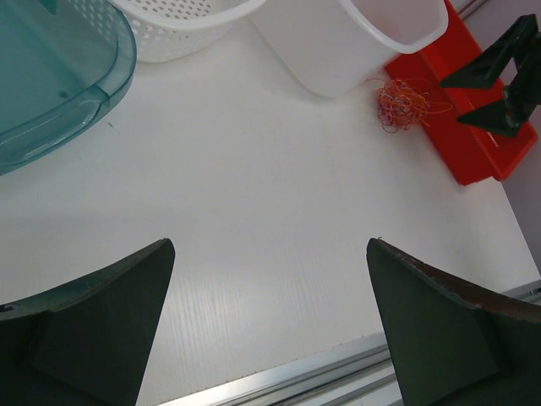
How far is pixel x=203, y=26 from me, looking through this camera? 337 millimeters
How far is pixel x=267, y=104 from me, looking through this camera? 467 millimeters
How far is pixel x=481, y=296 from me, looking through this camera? 81 millimeters
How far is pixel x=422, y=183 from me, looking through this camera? 581 millimeters
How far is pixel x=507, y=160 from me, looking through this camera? 650 millimeters
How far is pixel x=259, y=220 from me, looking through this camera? 395 millimeters
